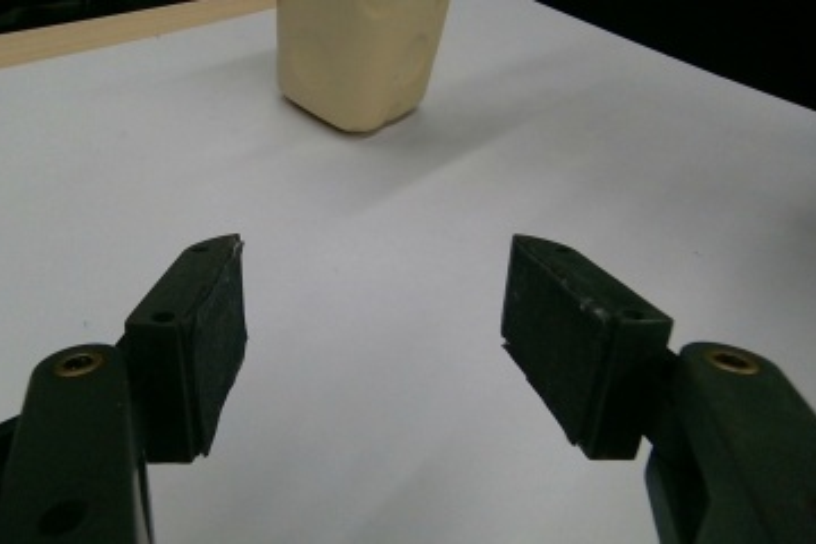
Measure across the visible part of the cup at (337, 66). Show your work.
True size ≈ 9.7 cm
Opposite edges: (277, 66), (431, 66)
Size in pixels = 431 - 277 = 154 px
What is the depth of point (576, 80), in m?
0.411
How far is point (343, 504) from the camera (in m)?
0.163
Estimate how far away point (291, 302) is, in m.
0.218
